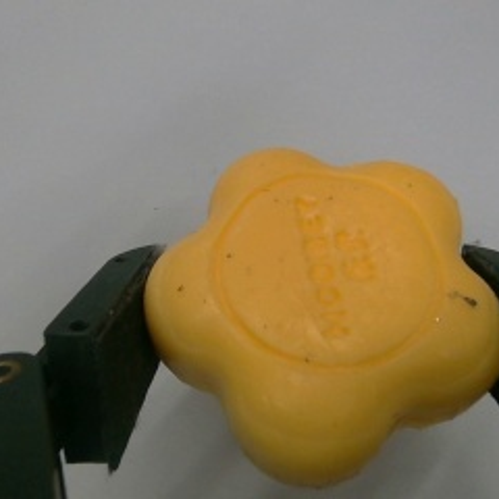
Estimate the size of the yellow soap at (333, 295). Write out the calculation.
Actual size: about 5.7 cm
Endpoints: (185, 381), (460, 222)
Size in the image = sqrt((460 - 185)^2 + (381 - 222)^2) = 318 px
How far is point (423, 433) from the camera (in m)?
0.123
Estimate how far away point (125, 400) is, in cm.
7.5
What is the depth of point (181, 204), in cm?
15.5
